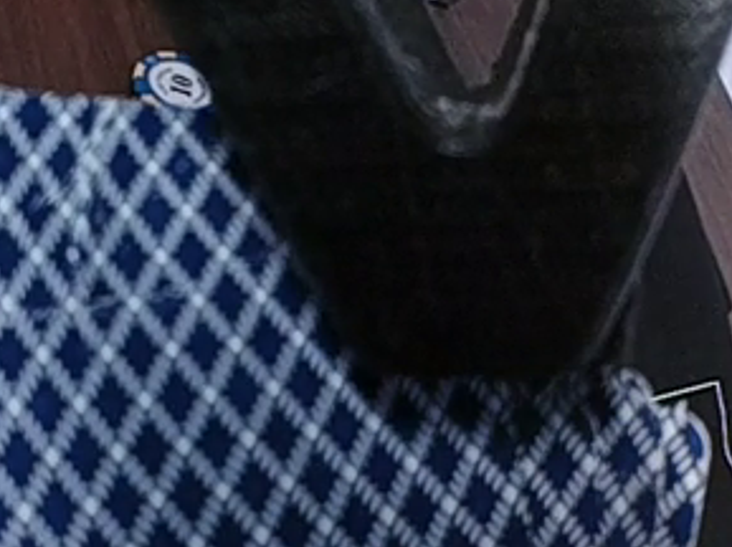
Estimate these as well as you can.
Depth of the spot at (348, 403) from the viewer?
[1] 88 mm
[2] 56 mm
[3] 139 mm
[4] 219 mm
-> [2] 56 mm
Depth of the spot at (201, 150) from the viewer?
[1] 26 mm
[2] 6 mm
[3] 12 mm
[4] 55 mm
-> [4] 55 mm
Depth of the spot at (34, 500) from the viewer?
[1] 43 mm
[2] 21 mm
-> [1] 43 mm
Depth of the spot at (424, 477) from the viewer?
[1] 57 mm
[2] 26 mm
-> [1] 57 mm
